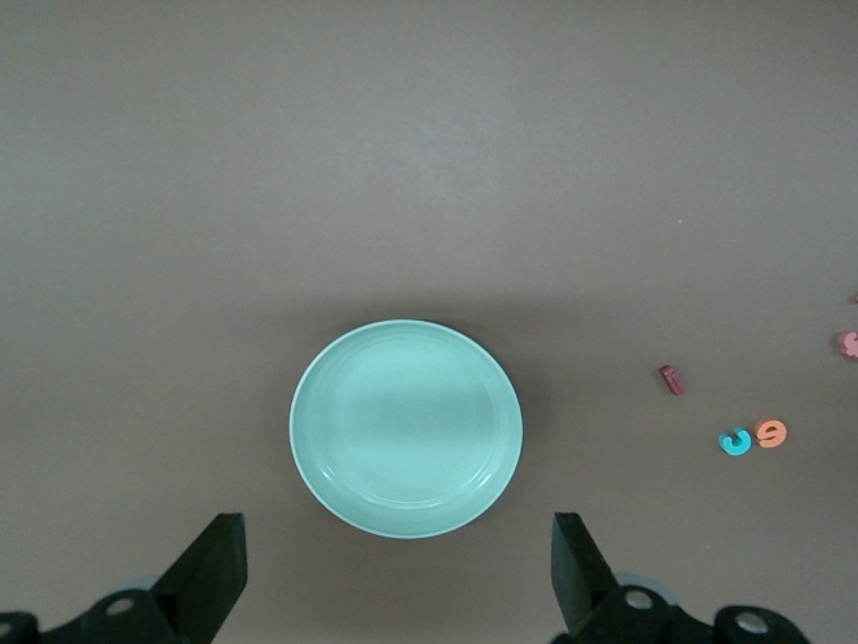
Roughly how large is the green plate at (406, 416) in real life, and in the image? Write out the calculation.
True size ~ 19.6 cm
Edge pixels: (325, 348), (485, 509)
Size in pixels = sqrt((485 - 325)**2 + (509 - 348)**2) = 227 px
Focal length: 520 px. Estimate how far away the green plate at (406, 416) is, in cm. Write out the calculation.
Distance from the camera = focal length * true size / size in pixels = 520 * 19.6 / 227 = 44.9 cm
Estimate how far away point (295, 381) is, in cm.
46.1
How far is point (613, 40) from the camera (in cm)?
40.3
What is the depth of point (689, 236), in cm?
43.1
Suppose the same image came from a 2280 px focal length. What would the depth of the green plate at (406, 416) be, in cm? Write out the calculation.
Distance from the camera = focal length * true size / size in pixels = 2280 * 19.6 / 227 = 196.9 cm
